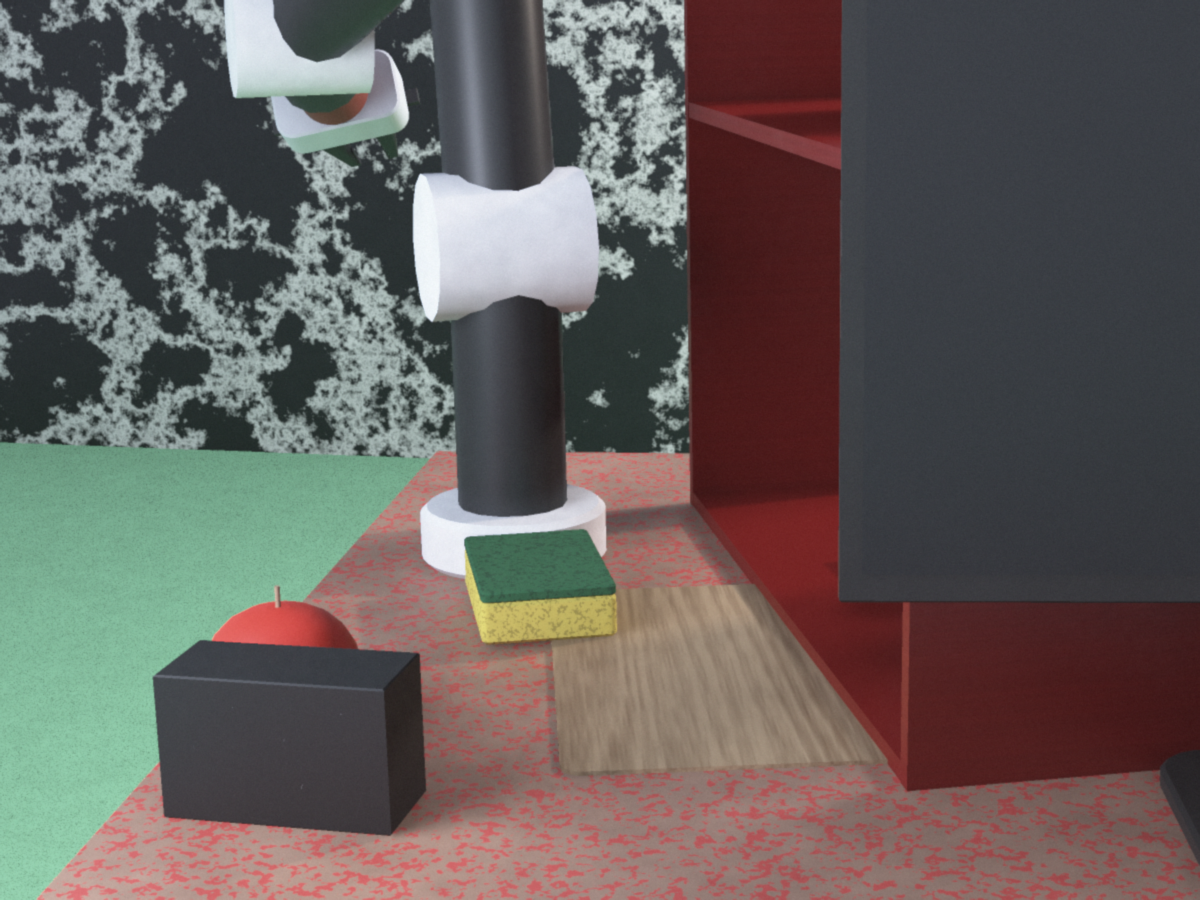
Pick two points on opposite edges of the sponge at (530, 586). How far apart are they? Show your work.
True size: about 8.2 cm
Edge pixels: (468, 591), (613, 581)
Apparent size = sqrt((613 - 468)^2 + (591 - 581)^2) = 145 px
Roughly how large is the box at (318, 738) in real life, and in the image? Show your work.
True size: about 11.5 cm
Edge pixels: (157, 729), (423, 745)
Apparent size = sqrt((423 - 157)^2 + (745 - 729)^2) = 266 px
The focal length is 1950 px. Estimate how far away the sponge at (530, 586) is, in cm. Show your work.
Depth = focal length * true size / apparent size = 1950 * 8.2 / 145 = 110.3 cm
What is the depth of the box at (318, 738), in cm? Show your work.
Depth = focal length * true size / apparent size = 1950 * 11.5 / 266 = 84.3 cm
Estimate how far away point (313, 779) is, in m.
0.827
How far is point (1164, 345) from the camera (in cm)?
74.3
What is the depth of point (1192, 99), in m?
0.720
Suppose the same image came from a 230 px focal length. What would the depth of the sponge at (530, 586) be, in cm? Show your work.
Depth = focal length * true size / apparent size = 230 * 8.2 / 145 = 13.0 cm
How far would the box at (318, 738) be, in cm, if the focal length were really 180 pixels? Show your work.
Depth = focal length * true size / apparent size = 180 * 11.5 / 266 = 7.8 cm
